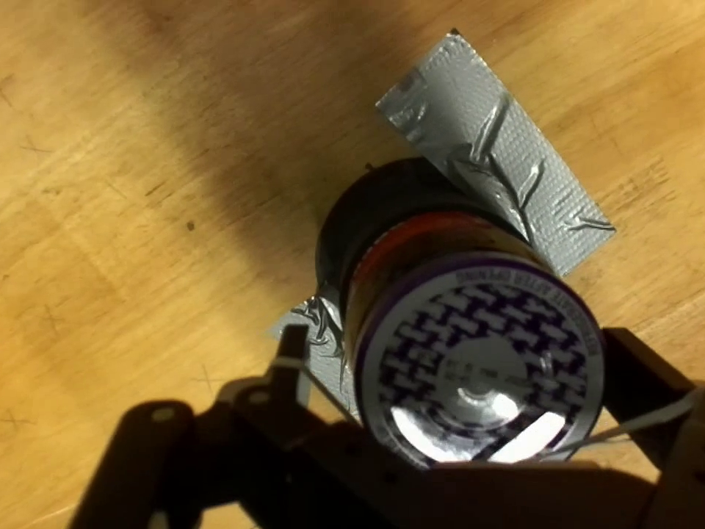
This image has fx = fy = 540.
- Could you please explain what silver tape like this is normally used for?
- It is normally used for sticking things together or holding them firmly in place.
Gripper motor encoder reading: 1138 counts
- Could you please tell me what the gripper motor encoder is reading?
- 1138 counts
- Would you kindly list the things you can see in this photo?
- I can see a jar with a purple and white patterned lid, a round black object beneath it, pieces of silver tape, a wooden surface and parts of a black gripper.
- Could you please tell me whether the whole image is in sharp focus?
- No, the gripper in the foreground looks blurry, while the wooden surface and the tape are fairly clear.
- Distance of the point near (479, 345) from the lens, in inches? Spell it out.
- six inches
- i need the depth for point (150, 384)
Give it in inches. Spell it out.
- eleven inches
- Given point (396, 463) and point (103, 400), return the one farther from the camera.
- point (103, 400)
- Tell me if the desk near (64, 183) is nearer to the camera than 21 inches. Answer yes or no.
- yes
